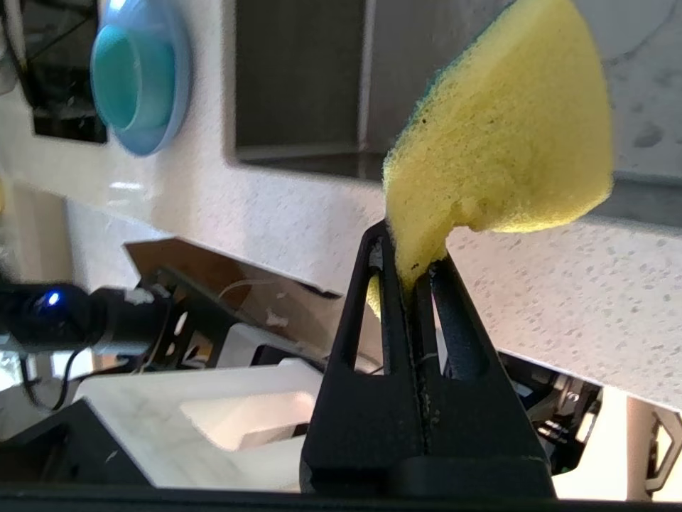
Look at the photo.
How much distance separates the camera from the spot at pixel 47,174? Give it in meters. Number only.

0.850

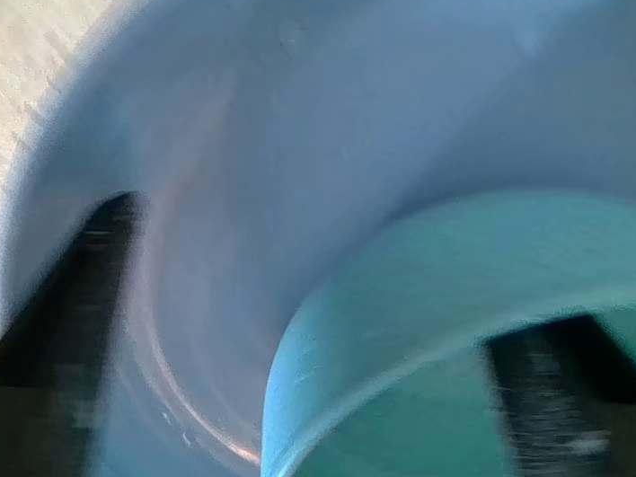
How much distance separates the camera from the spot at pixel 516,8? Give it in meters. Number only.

0.131

